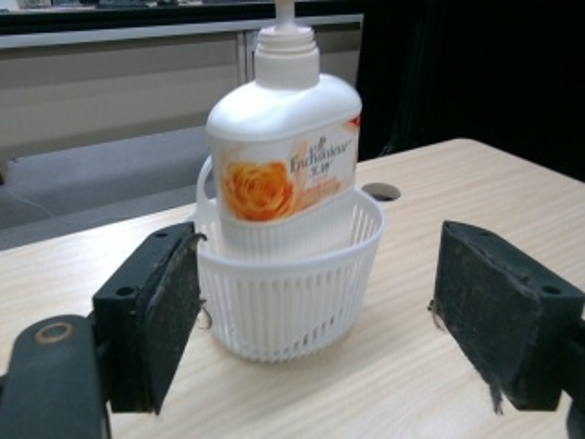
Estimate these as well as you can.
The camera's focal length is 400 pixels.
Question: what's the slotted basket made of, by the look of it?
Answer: White plastic

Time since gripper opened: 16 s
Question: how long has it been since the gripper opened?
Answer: It has been 16 s since the gripper opened.

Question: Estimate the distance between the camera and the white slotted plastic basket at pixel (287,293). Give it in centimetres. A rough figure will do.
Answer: 25 centimetres

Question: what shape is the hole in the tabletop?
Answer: The hole in the tabletop is round.

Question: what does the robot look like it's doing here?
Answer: It seems to be lining up its open gripper to grasp the item in front of it.

